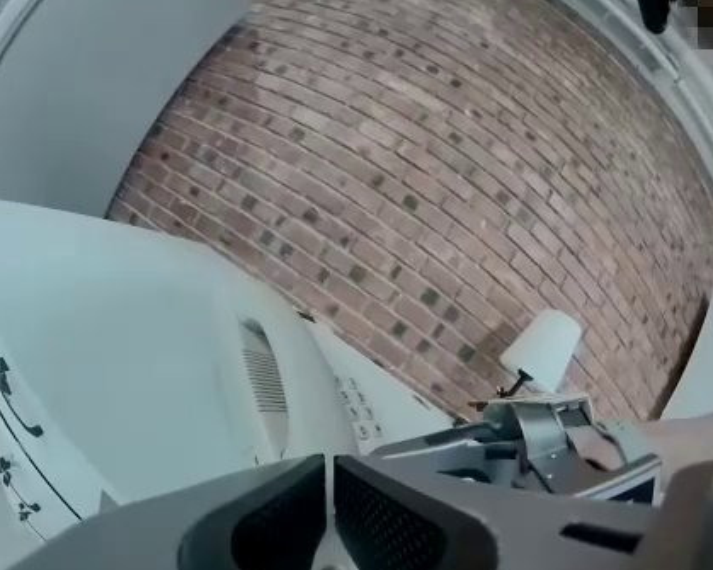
* **can see the red brick wall:** yes
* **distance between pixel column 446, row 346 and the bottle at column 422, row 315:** bottle not found
* **white-shaded lamp (x, y):** column 547, row 349
